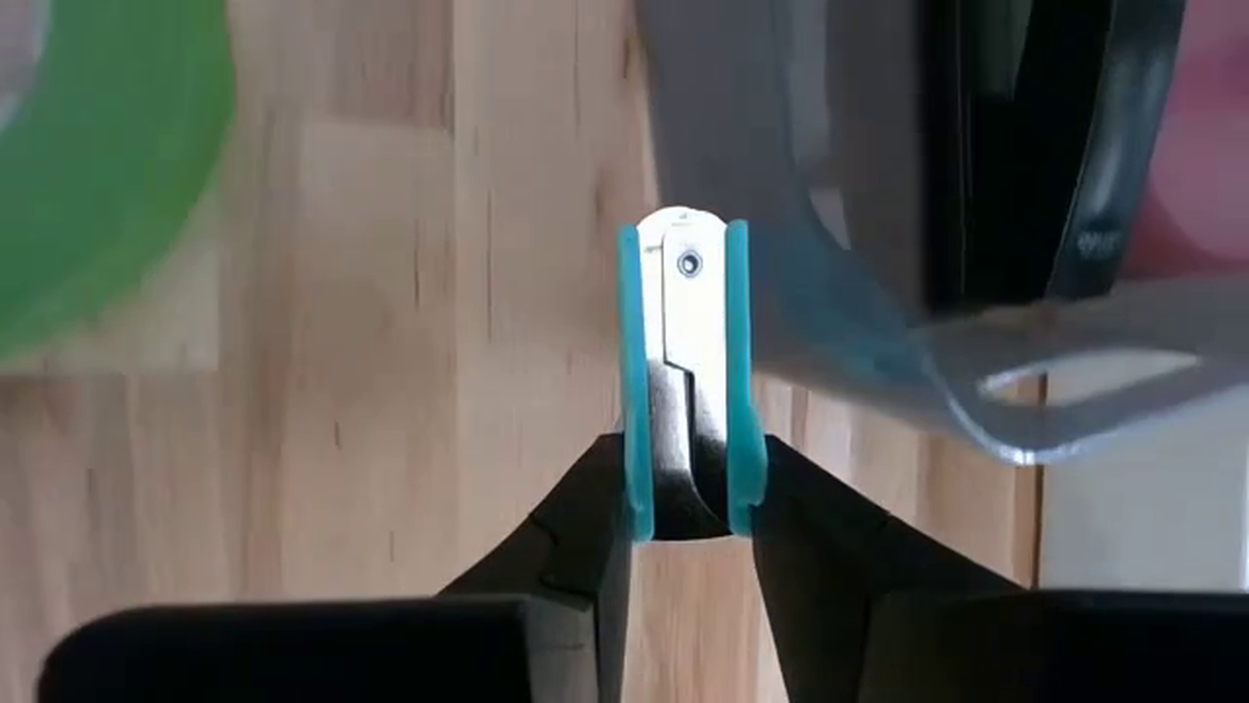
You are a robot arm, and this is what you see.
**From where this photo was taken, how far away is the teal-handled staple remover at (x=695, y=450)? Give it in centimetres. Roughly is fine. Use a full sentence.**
The z-distance from the camera to the teal-handled staple remover at (x=695, y=450) is 10 centimetres.

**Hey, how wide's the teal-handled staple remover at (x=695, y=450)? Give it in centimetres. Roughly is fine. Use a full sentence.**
Width-wise, the teal-handled staple remover at (x=695, y=450) comes in at 2 centimetres.

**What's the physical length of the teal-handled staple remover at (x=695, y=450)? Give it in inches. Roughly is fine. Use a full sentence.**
The longest side of the teal-handled staple remover at (x=695, y=450) is approximately 2 inches.

